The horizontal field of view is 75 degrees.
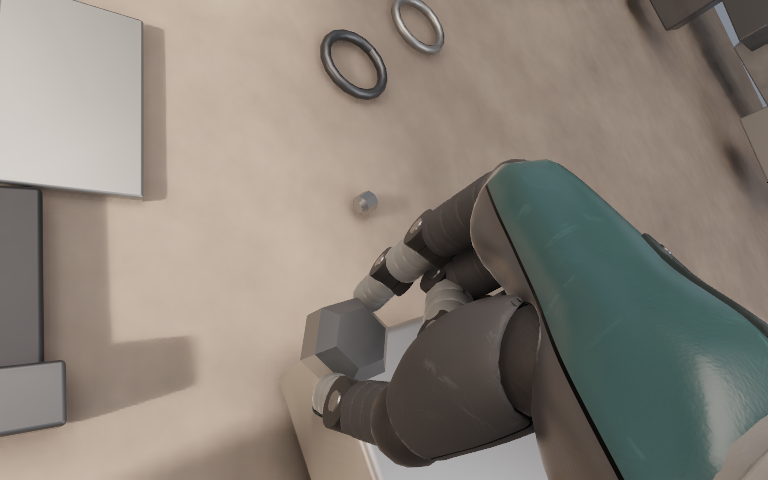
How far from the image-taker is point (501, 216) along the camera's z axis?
0.121m

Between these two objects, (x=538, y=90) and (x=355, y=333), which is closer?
(x=355, y=333)

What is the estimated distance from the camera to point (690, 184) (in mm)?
1445

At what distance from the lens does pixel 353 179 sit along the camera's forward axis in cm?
69.0

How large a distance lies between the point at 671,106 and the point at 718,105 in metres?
0.490

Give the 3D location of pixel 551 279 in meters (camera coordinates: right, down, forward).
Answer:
(0.032, 0.008, 0.096)

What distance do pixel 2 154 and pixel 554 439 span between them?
0.523 meters

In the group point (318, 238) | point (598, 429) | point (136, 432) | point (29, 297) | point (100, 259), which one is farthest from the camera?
point (318, 238)

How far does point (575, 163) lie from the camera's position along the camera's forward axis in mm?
1080

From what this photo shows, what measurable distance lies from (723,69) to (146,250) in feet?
7.999

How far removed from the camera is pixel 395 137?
76.9 cm

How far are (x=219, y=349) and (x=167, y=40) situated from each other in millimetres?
364

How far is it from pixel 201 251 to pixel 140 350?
0.379 ft

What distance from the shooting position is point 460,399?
101 millimetres

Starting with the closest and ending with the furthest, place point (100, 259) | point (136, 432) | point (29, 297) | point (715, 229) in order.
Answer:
point (29, 297)
point (136, 432)
point (100, 259)
point (715, 229)

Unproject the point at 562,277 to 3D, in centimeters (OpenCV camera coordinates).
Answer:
(3.3, 0.7, 9.4)

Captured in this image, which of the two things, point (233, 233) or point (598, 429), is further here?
point (233, 233)

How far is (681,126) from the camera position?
61.66 inches

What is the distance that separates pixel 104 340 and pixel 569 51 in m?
1.210

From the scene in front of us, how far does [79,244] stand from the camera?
0.464 m

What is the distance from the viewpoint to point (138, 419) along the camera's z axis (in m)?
0.446

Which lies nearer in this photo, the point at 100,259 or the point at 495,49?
the point at 100,259

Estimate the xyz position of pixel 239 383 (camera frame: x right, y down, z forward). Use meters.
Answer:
(-0.145, 0.144, 0.508)
